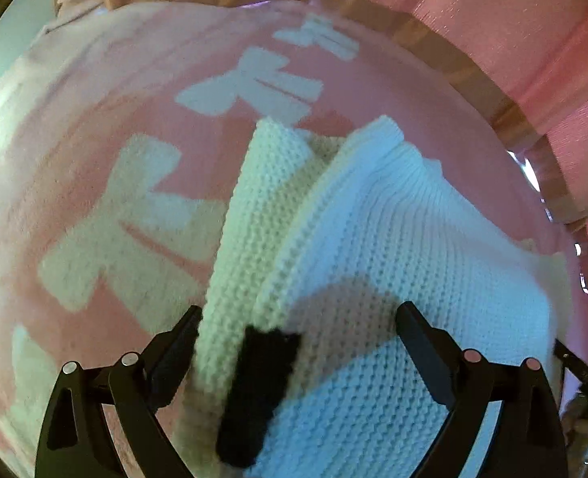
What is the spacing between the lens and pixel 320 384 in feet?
0.284

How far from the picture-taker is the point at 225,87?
6.05 inches

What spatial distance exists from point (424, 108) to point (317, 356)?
275mm

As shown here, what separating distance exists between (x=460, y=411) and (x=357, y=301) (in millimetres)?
67

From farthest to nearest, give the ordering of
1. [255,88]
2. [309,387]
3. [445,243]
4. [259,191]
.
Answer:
1. [255,88]
2. [445,243]
3. [259,191]
4. [309,387]

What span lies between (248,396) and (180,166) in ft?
0.393

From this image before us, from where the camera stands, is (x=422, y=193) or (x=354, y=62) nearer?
(x=422, y=193)

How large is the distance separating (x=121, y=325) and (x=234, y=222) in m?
0.074

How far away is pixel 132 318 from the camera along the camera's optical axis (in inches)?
3.60

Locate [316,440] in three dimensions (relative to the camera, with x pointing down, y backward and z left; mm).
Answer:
(83, -76, -9)

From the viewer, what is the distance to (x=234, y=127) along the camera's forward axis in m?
0.142

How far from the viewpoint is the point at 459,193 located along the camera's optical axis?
0.188 m

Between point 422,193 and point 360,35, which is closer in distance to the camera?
point 422,193

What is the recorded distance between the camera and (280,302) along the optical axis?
0.092 meters

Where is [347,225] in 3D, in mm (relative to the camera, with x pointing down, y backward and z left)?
(-6, -114, -25)

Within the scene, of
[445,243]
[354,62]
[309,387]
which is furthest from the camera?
[354,62]

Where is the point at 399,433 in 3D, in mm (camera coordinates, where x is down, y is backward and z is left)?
(87, -77, -46)

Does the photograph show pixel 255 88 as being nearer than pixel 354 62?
Yes

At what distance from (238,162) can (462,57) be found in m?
0.339

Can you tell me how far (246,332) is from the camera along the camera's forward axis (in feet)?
0.297

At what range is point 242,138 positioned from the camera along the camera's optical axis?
0.140 metres

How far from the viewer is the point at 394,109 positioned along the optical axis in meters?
0.203

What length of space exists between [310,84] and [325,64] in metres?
0.050
